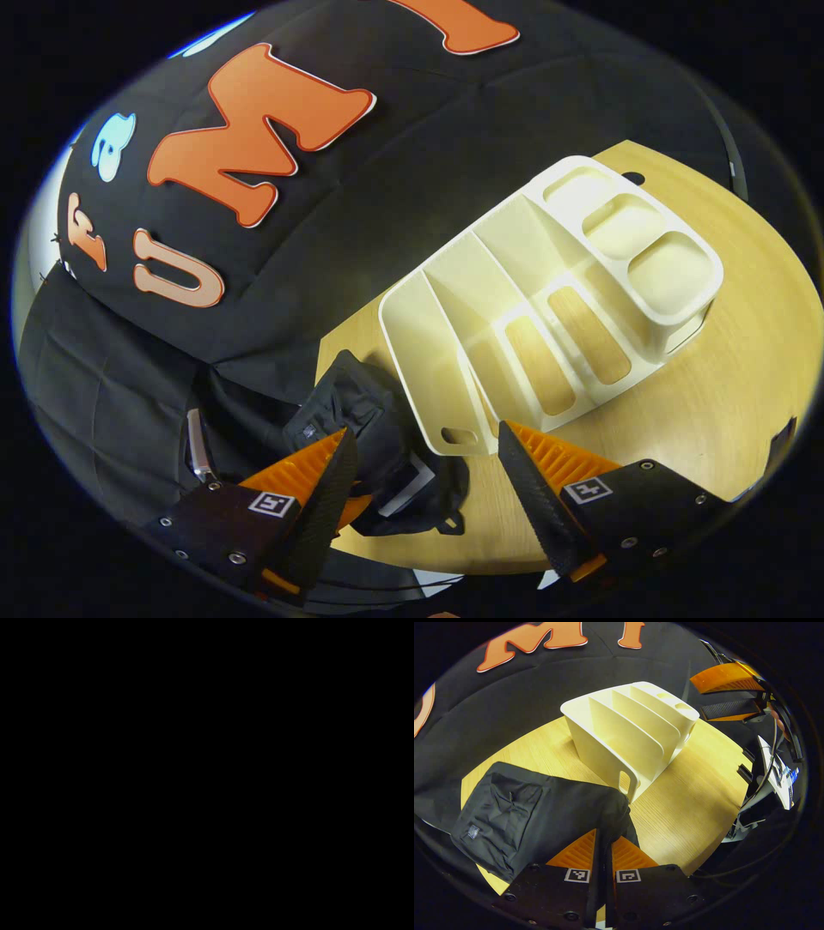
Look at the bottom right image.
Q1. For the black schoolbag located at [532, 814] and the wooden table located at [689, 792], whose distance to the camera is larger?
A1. The wooden table

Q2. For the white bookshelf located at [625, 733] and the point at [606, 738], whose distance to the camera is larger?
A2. The point at [606, 738]

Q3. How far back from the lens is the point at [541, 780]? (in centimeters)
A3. 28.6 centimeters

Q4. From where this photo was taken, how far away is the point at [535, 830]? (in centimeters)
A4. 21.3 centimeters

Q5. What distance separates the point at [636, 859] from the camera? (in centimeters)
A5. 8.4 centimeters

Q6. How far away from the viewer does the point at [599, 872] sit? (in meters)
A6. 0.069 meters

